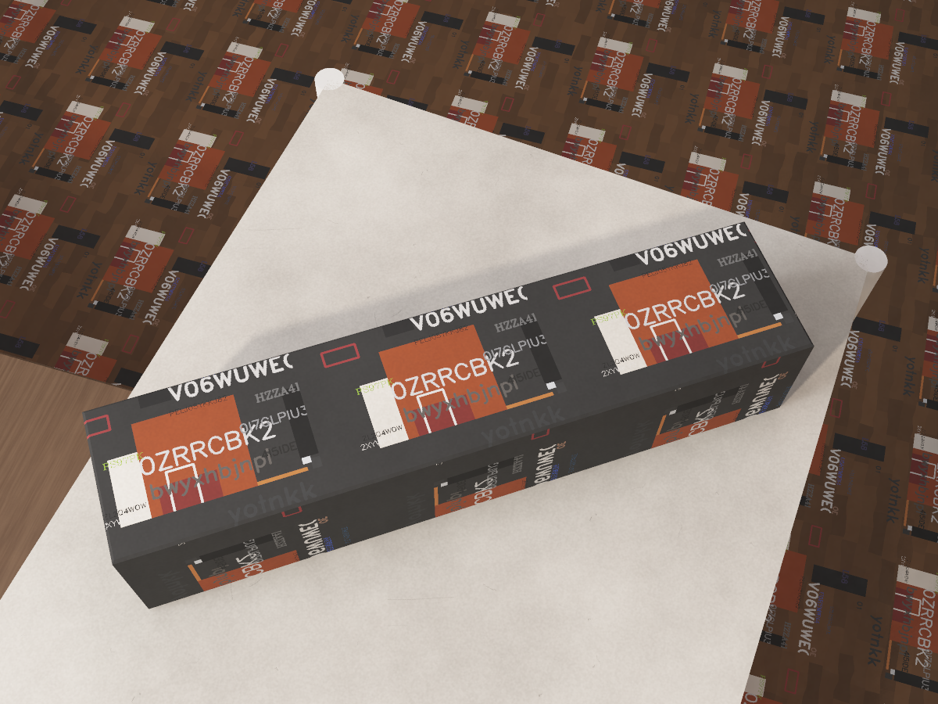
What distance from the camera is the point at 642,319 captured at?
31.8 cm

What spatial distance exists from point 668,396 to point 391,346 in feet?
0.25

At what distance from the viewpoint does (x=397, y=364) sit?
310 mm

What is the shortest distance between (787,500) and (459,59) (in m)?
1.59

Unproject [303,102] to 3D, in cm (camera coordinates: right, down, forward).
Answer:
(-26.1, -39.4, 179.1)

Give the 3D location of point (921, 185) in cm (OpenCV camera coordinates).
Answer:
(68.7, -25.2, 172.3)

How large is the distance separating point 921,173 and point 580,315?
1.58 meters

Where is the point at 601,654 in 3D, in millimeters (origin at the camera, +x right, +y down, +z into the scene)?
(36, 83, 312)

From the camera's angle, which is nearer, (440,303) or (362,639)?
(362,639)

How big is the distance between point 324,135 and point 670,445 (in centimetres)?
16.3

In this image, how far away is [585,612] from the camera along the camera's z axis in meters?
0.32

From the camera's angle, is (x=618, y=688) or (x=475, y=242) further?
(x=475, y=242)

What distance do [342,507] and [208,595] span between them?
0.05 m

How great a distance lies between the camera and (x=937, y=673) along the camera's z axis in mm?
1368

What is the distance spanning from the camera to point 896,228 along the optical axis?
5.528 ft

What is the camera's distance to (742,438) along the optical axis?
0.34m

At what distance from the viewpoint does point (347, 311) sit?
1.197 ft

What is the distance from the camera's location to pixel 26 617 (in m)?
0.32

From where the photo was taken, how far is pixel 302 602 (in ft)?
1.04

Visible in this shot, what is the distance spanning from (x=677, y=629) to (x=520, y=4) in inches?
67.49
